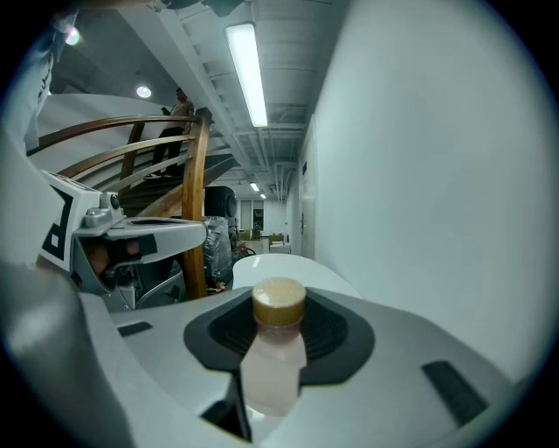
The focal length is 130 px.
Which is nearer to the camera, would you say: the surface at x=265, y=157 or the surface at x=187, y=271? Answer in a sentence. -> Comparing how far the surface at x=265, y=157 and the surface at x=187, y=271 are from the camera, the nearer is the surface at x=187, y=271.
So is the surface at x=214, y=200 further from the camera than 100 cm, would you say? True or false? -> True
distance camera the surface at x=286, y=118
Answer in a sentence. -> The distance from the camera to the surface at x=286, y=118 is 127.7 cm.
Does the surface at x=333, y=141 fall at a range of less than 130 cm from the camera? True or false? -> True
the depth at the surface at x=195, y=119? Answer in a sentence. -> The range from the camera to the surface at x=195, y=119 is 79.9 cm.
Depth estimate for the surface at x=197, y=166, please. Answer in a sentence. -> Along the camera's viewing axis, the surface at x=197, y=166 is 87.6 cm out.
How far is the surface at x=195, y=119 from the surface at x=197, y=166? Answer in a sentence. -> The distance from the surface at x=195, y=119 to the surface at x=197, y=166 is 41.7 cm.
